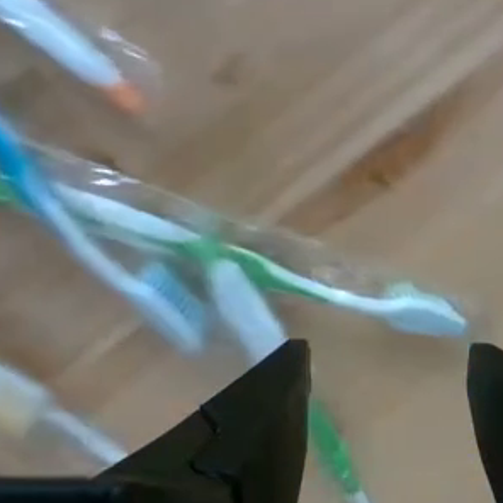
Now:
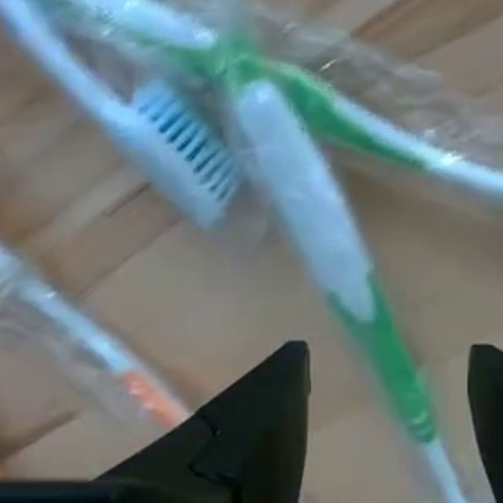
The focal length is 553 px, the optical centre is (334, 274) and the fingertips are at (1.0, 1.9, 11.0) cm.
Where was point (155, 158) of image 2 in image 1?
[156, 312]
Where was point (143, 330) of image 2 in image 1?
[135, 435]
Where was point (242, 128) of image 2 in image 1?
[215, 288]
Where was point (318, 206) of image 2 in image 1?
[265, 333]
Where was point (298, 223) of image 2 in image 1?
[253, 344]
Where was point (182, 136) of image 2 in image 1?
[174, 297]
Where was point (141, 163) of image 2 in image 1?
[145, 316]
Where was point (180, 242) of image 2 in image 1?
[165, 366]
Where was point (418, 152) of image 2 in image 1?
[325, 291]
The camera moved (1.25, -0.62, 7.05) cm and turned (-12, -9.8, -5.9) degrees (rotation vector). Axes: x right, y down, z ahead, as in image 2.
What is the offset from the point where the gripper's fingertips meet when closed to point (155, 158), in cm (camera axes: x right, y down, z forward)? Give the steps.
Match in image 1: (156, 312)
Lens distortion: small
With the camera's turn undone = (156, 312) rotated by (12, 9.8, 5.9) degrees = (258, 183)
Disparity in x = 258 - 155 = 103 px
Pixels from centre = 258 - 334 = -76 px
Depth = (focal length * move right - pixels from centre * move ahead) / disparity = (553 * 1.25 - (-76) * 7.05) / 103 = (691.25 - (-535.8)) / 103 = 1227.05 / 103 = 11.9 cm
Right of the camera = (x - centre x) * depth / focal length = (155 - 334) * 11.9 / 553 = -3.9 cm
Down from the camera = (y - centre y) * depth / focal length = (158 - 274) * 11.9 / 553 = -2.5 cm
From the fingertips = (right, down, depth) - fingertips = (-3.9, -2.5, 11.9) - (1.0, 1.9, 11.0) = (-4.9, -4.4, 0.9) cm
Between the fingers? no
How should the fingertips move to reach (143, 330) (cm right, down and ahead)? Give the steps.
Match in image 1: (135, 435)
Lens distortion: small
With the camera's turn undone = (135, 435) rotated by (12, 9.8, 5.9) degrees = (233, 296)
Disparity in x = 233 - 143 = 90 px
Pixels from centre = 233 - 334 = -101 px
Depth = (focal length * move right - pixels from centre * move ahead) / disparity = (553 * 1.25 - (-101) * 7.05) / 90 = (691.25 - (-712.05)) / 90 = 1403.3 / 90 = 15.6 cm
Right of the camera = (x - centre x) * depth / focal length = (143 - 334) * 15.6 / 553 = -5.4 cm
Down from the camera = (y - centre y) * depth / focal length = (330 - 274) * 15.6 / 553 = 1.6 cm
From the fingertips = (right, down, depth) - fingertips = (-5.4, 1.6, 15.6) - (1.0, 1.9, 11.0) = (-6.4, -0.3, 4.6) cm
Between the fingers? no
